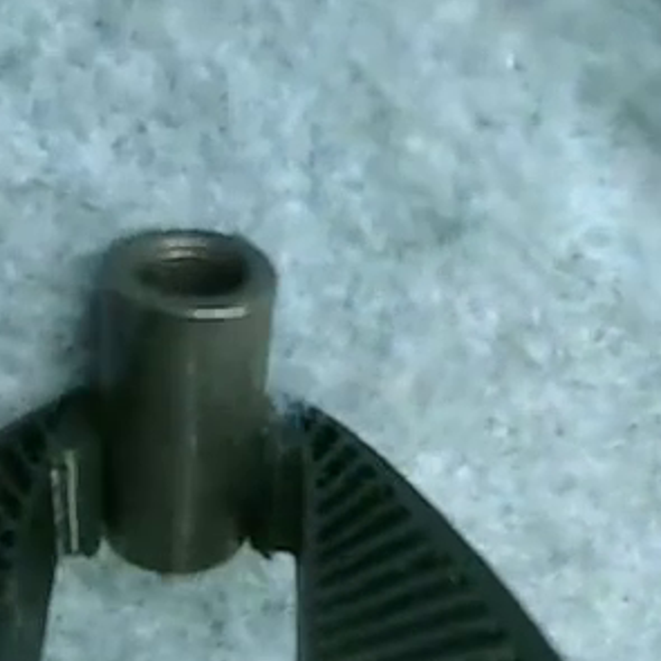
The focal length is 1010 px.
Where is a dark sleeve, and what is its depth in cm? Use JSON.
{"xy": [187, 355], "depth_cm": 9.8}
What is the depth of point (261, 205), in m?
0.107
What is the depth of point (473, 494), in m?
0.124
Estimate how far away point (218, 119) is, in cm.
10.3
